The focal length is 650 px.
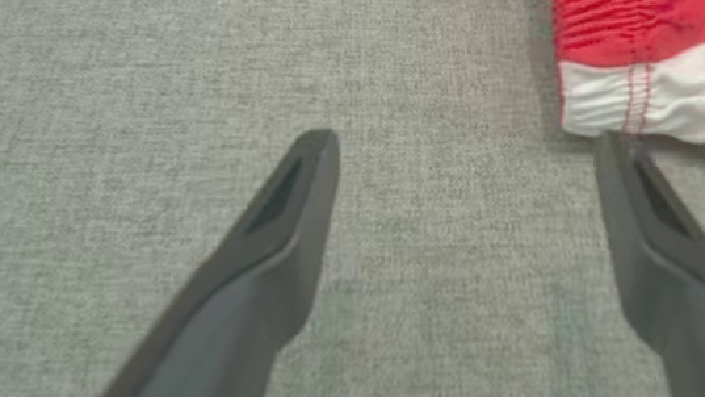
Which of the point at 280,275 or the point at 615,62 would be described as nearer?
the point at 280,275

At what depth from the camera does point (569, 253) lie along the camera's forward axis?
0.13 m

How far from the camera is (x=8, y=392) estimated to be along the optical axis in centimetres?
13.4

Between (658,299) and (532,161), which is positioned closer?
(658,299)

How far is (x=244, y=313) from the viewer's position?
3.06 inches

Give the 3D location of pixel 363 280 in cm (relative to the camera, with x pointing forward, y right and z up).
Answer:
(13.7, 0.3, -1.7)

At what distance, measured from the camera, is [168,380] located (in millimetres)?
71

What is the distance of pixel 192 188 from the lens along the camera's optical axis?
0.495 feet

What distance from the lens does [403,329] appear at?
0.431 feet

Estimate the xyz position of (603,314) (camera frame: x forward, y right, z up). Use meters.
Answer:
(0.128, 0.051, -0.024)

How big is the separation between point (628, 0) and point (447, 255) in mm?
67

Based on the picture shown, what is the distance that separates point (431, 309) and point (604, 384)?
0.119 ft

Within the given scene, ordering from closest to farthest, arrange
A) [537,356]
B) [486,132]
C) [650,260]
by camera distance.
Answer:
[650,260] < [537,356] < [486,132]

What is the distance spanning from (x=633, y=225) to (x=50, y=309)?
11.5cm

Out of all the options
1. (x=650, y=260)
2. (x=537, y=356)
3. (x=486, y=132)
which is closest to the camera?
(x=650, y=260)

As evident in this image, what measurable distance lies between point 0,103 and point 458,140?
11.3 cm

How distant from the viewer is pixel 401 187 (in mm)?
146

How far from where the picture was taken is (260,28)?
174mm

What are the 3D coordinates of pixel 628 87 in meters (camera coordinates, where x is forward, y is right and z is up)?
(0.131, 0.060, 0.024)

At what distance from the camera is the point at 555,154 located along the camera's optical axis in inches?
5.73

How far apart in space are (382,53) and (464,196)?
0.05m

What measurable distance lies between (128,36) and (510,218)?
0.11 metres

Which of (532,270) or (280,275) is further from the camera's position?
(532,270)
